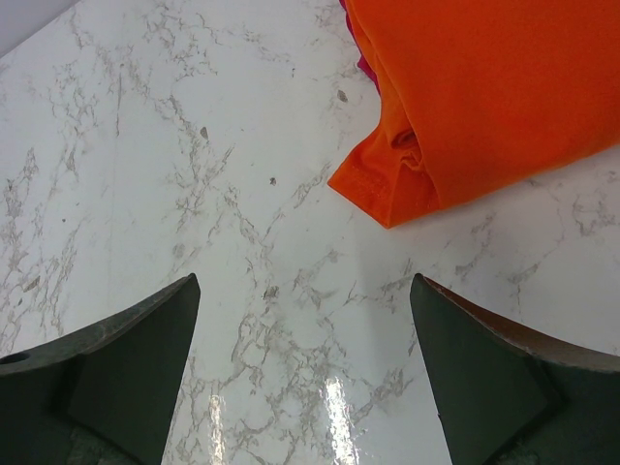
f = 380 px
how far till the fingertips are even with the orange t-shirt at x=484, y=96
Roughly 7.8 centimeters ahead of the tips.
Left or right: which way must the jaws travel to line up with the orange t-shirt at x=484, y=96?
Should be right.
